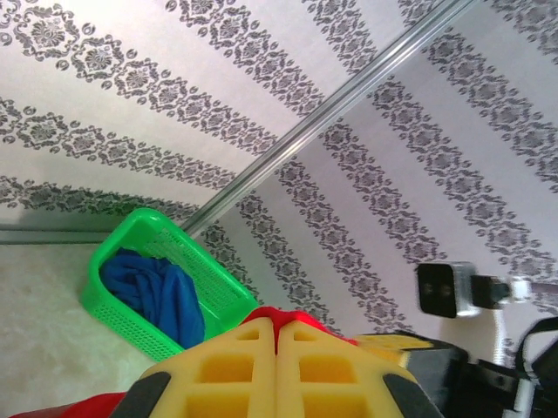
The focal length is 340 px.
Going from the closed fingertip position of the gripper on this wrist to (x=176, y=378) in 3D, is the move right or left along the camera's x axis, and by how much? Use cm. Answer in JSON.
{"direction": "left", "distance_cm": 1.9}

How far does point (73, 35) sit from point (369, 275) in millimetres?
633

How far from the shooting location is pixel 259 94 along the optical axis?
2.063 feet

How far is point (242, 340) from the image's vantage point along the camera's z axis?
0.078 m

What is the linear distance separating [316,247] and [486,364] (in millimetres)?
547

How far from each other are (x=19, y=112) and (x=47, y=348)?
332mm

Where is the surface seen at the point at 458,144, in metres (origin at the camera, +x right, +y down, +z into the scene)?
(0.354, -0.128, 0.651)

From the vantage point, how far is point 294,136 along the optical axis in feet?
2.583

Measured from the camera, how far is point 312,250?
777 mm

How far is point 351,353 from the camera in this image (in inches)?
2.82

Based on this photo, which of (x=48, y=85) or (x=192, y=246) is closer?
(x=48, y=85)

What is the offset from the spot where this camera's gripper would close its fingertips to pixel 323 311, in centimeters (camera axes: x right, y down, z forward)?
(10.9, 18.5, 66.3)

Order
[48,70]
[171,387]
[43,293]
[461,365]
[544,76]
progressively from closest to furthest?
[171,387] < [461,365] < [48,70] < [43,293] < [544,76]

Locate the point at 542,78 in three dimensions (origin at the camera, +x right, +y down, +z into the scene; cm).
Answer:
(47.3, -23.4, 59.5)

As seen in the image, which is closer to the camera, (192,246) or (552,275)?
(552,275)

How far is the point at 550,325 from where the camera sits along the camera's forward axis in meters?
0.267

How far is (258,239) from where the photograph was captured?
33.24 inches

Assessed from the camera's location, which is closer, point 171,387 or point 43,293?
point 171,387

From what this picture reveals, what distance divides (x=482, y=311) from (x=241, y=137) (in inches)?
22.28

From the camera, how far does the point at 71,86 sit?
0.429m

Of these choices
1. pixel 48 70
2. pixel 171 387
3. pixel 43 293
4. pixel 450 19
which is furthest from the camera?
pixel 450 19

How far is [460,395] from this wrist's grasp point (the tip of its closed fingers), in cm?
20.1

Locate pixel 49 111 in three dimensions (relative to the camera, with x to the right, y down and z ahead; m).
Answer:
(-0.291, -0.131, 0.441)

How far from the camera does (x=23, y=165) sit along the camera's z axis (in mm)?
490

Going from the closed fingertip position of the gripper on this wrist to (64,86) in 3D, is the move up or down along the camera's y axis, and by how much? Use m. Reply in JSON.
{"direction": "up", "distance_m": 0.191}

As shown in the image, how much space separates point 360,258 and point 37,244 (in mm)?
610

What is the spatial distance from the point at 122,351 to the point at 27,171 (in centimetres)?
32.7
